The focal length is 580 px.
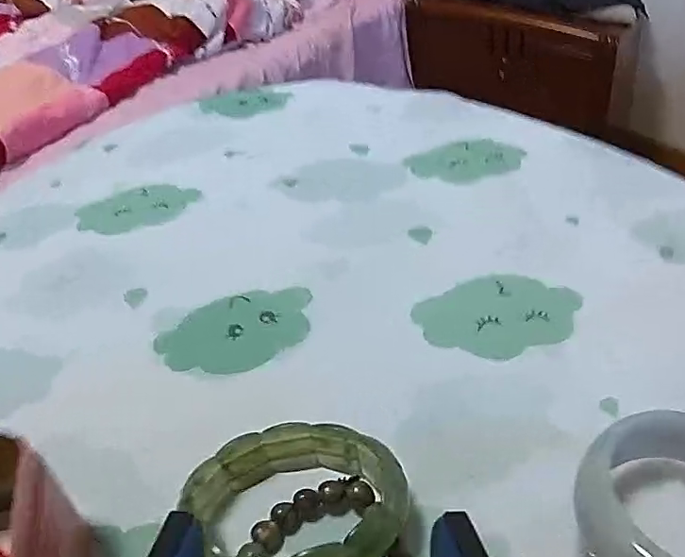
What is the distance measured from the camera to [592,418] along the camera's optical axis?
18.4 centimetres

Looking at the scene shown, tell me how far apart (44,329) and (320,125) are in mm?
207

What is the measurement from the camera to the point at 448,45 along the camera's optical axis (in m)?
1.34

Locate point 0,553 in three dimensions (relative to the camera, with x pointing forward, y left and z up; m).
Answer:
(0.144, 0.108, -0.083)

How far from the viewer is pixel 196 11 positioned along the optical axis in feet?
3.36

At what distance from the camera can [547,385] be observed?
7.75 inches

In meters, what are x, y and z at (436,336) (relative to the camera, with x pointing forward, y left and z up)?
(0.219, -0.036, -0.022)

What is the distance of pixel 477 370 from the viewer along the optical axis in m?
0.20

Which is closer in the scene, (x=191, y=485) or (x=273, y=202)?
(x=191, y=485)

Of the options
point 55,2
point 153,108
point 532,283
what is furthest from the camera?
point 55,2

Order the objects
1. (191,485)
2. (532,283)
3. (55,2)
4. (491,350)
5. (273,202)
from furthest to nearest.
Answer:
1. (55,2)
2. (273,202)
3. (532,283)
4. (491,350)
5. (191,485)

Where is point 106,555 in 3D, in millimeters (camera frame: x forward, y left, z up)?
(154, 74, -84)

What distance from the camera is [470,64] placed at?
133.6 cm

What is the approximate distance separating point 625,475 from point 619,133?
1455 millimetres

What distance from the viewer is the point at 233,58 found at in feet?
3.37

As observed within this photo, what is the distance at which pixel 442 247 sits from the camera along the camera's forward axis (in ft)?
0.85

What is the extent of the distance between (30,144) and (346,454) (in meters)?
0.78

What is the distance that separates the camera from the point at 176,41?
0.99 m

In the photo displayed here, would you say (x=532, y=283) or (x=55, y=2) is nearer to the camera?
(x=532, y=283)

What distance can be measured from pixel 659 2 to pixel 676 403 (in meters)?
1.56

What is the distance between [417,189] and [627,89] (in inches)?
51.22
